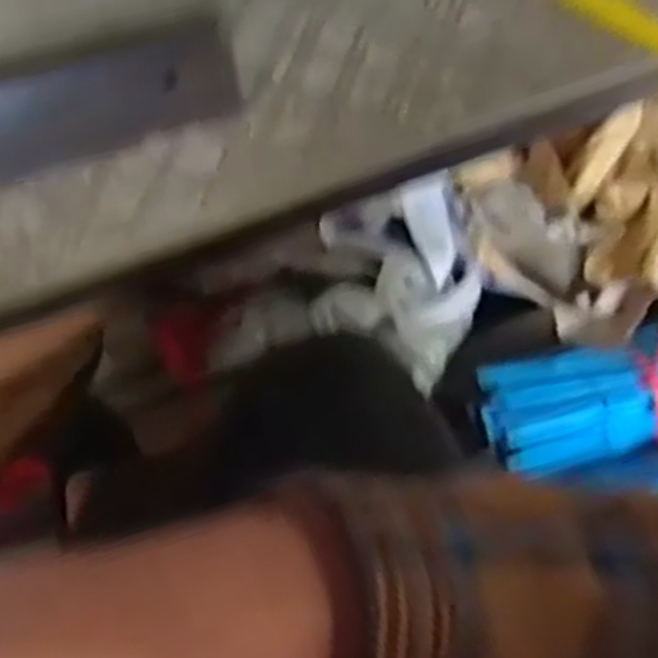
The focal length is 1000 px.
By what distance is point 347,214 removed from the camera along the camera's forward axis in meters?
1.030

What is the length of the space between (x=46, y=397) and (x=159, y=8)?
2.397 feet

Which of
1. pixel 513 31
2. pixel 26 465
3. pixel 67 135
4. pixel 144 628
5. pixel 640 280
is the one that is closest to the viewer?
pixel 144 628

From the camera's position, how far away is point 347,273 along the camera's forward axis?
0.944 metres

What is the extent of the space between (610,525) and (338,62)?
0.202 m

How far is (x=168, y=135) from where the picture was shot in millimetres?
364

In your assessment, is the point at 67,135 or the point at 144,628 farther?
the point at 67,135

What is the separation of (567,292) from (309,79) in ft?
2.146

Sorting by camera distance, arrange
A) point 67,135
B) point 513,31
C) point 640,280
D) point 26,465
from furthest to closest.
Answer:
point 26,465
point 640,280
point 513,31
point 67,135

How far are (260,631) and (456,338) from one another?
0.750 meters

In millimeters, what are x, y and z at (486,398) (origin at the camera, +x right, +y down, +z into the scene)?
(142, 62, 950)

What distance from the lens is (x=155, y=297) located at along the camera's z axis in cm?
99.3

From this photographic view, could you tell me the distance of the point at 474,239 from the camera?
0.964 m

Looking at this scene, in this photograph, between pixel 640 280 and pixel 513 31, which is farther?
pixel 640 280

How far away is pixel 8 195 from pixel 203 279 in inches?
24.11

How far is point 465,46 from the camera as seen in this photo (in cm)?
39.9

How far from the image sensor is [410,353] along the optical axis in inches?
37.57

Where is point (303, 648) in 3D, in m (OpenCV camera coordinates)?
(-0.006, 0.071, 0.233)

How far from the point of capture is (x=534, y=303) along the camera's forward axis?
951mm

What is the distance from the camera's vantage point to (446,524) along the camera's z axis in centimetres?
26.4

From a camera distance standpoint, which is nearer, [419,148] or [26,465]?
[419,148]

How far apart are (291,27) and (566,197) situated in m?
0.543

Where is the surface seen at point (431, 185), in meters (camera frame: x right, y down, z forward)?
(0.095, -0.135, 0.940)
